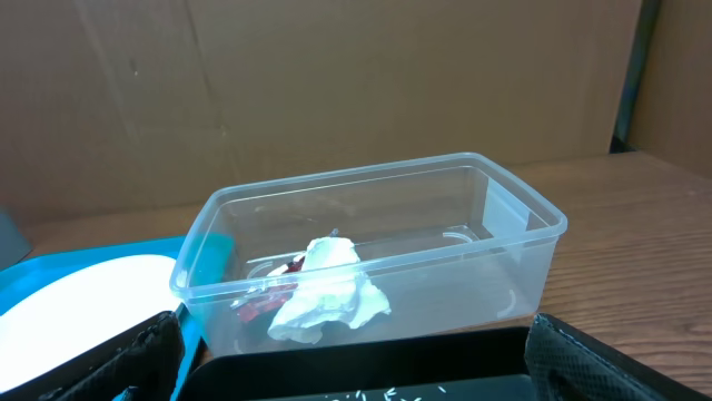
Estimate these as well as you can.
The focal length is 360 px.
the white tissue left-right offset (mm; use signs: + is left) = +10
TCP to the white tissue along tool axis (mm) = 156
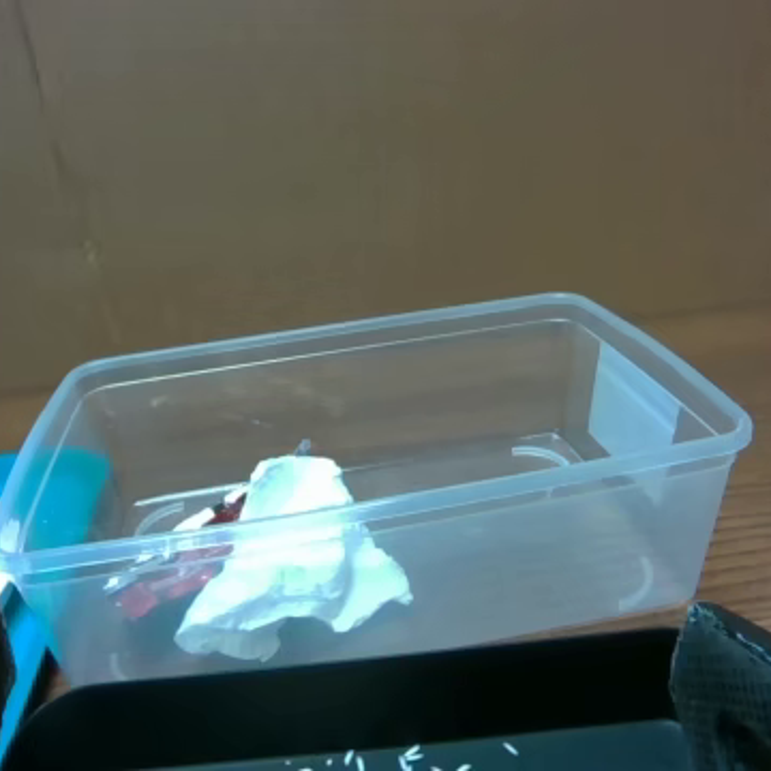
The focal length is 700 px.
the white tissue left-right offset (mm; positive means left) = +13
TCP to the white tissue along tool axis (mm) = 156
